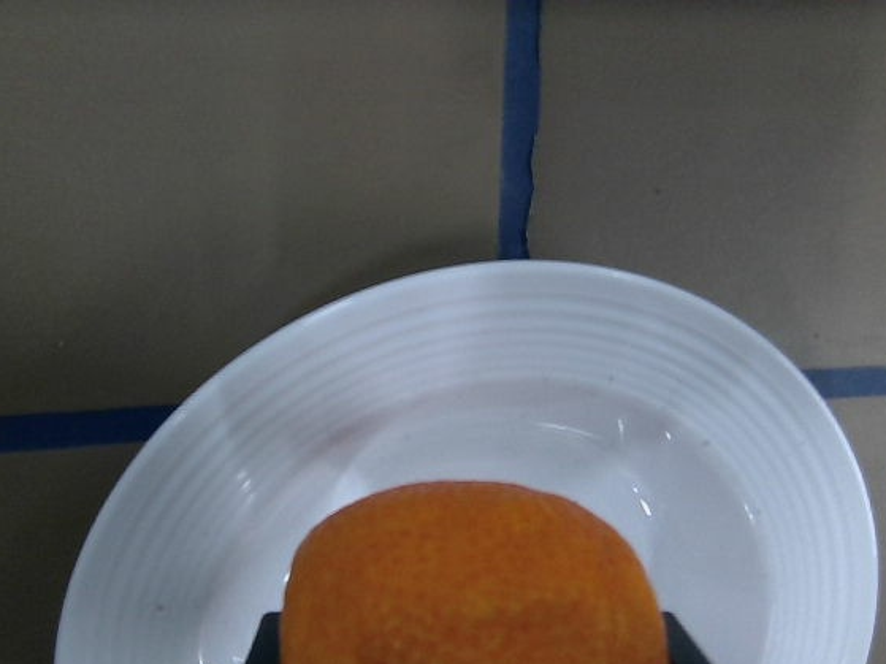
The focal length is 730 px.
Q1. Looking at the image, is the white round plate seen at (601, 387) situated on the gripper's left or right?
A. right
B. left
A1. A

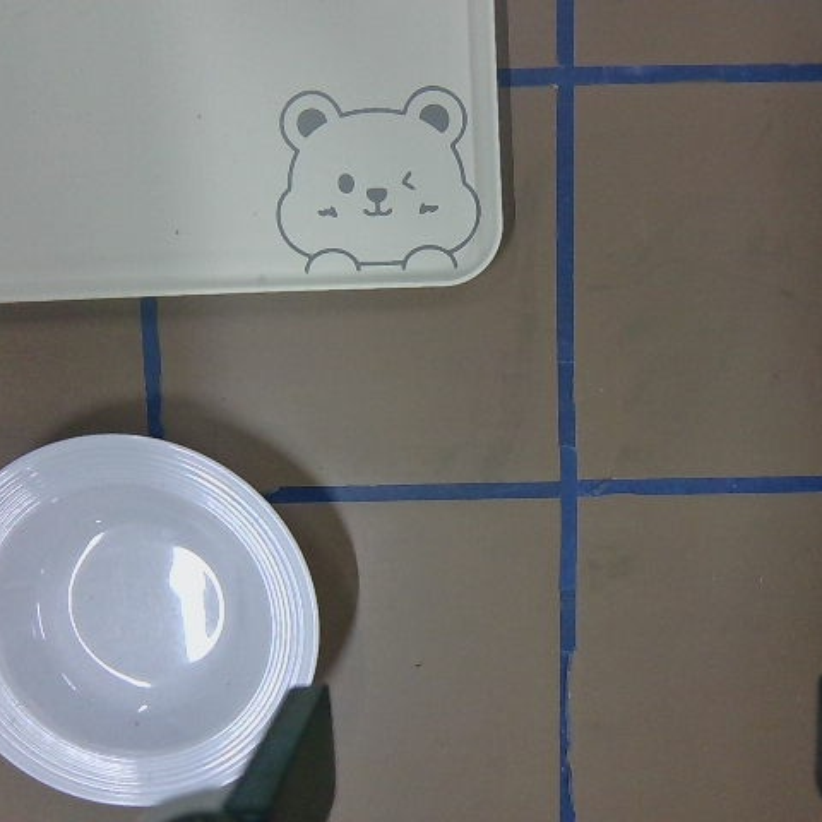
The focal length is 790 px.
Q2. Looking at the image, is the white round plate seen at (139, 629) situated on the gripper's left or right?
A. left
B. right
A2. A

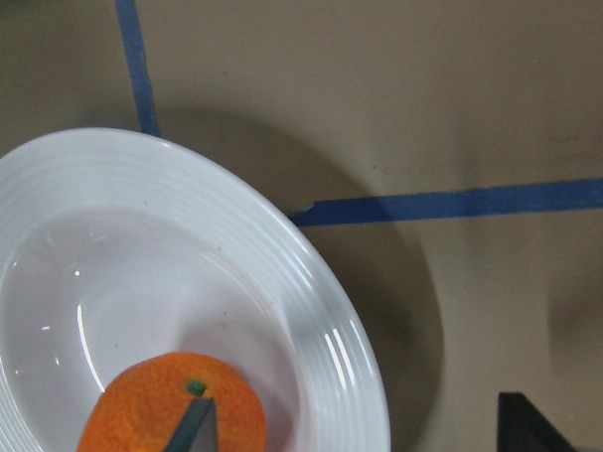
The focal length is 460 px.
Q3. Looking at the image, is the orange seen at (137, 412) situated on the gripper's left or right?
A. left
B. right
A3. A

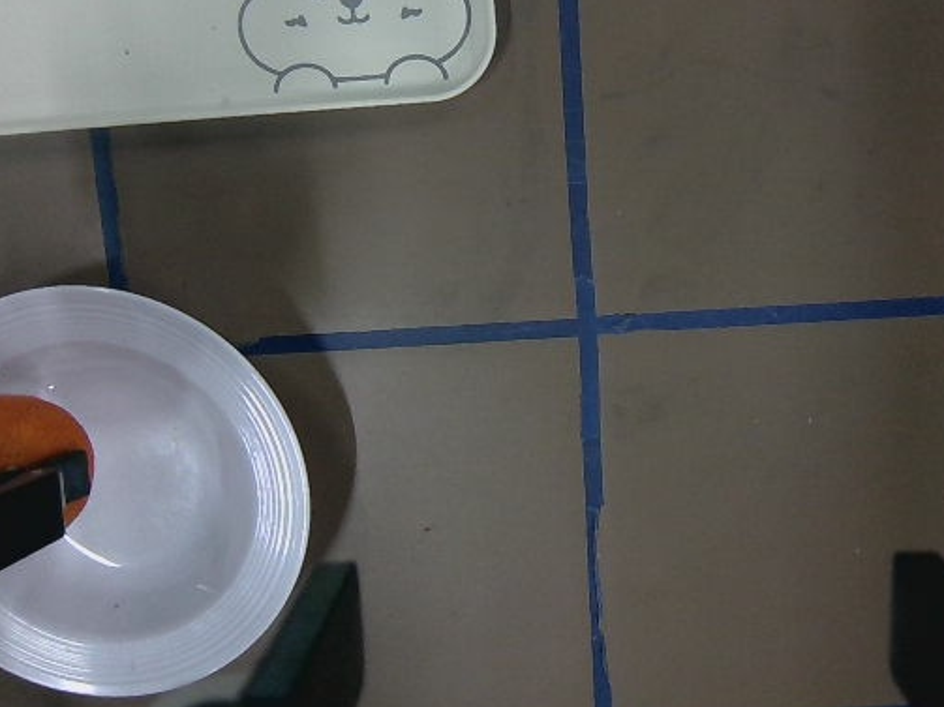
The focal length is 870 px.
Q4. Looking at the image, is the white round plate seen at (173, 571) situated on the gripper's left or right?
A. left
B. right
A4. A

